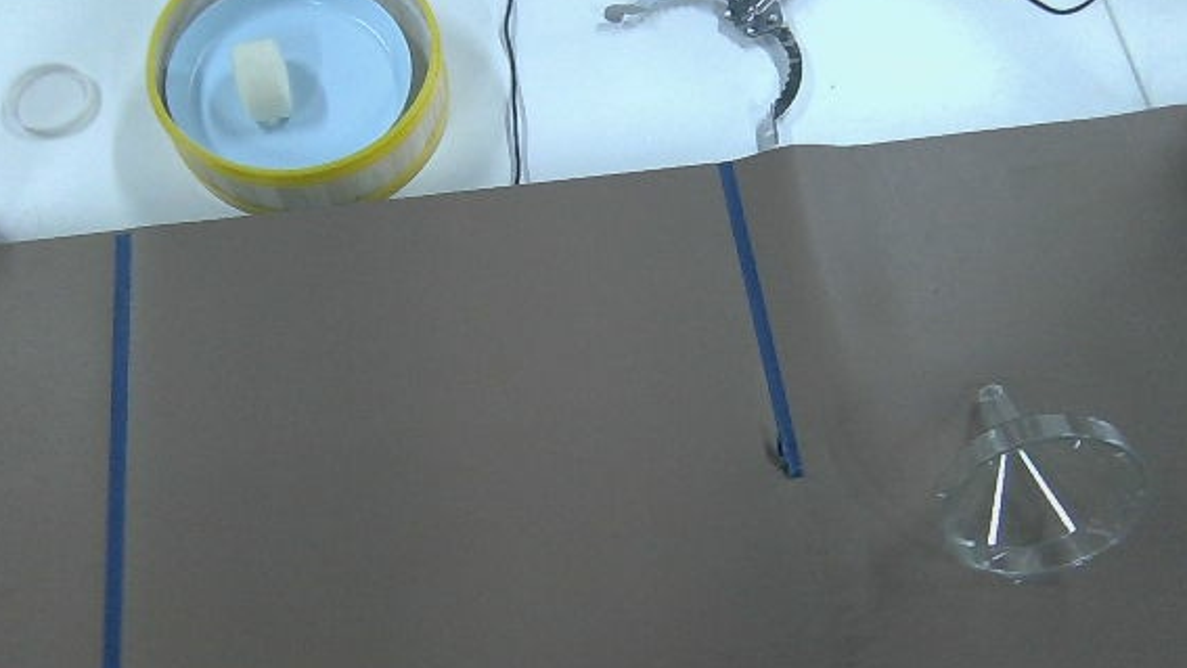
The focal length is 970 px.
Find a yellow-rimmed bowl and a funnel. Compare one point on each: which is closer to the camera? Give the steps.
Yellow-rimmed bowl: at (296, 65), depth ≈ 72.6 cm
Funnel: at (1035, 493), depth ≈ 59.7 cm
Depths: 59.7 < 72.6
Answer: funnel
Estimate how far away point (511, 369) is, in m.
0.608
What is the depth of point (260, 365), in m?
0.601
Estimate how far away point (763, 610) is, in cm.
56.3
